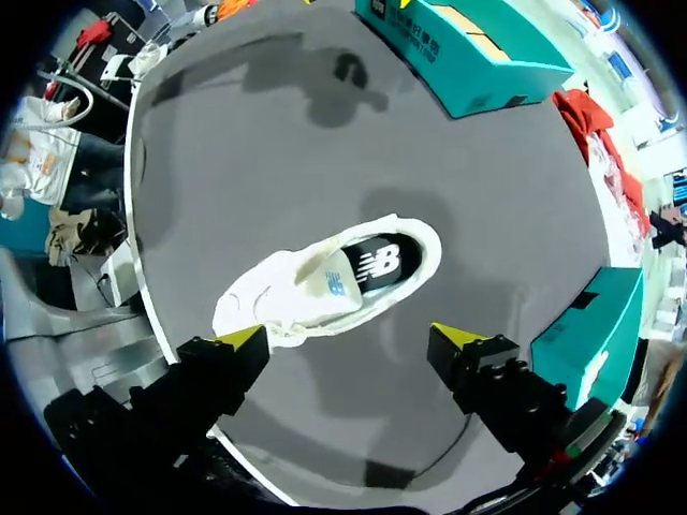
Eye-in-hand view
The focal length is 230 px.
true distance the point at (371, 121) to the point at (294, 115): 12 cm
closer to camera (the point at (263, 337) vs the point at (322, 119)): the point at (263, 337)
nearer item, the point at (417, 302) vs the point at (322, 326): the point at (322, 326)
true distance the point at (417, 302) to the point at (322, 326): 15 cm
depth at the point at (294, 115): 30 cm
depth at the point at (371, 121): 30 cm
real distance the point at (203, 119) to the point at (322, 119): 23 cm
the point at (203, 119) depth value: 31 cm
